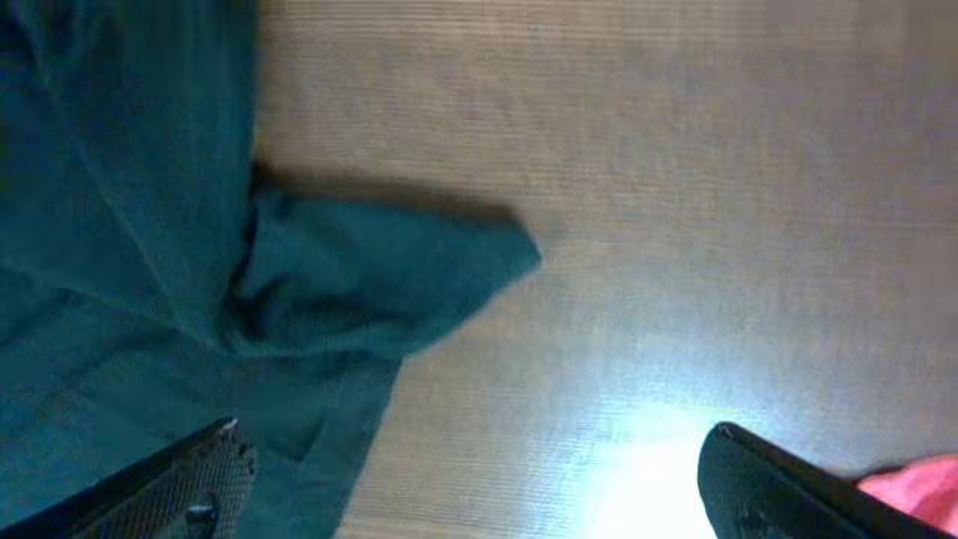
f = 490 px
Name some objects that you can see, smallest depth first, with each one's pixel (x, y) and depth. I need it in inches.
- dark green cloth: [148, 298], 9.2 in
- pink cloth: [927, 490], 9.3 in

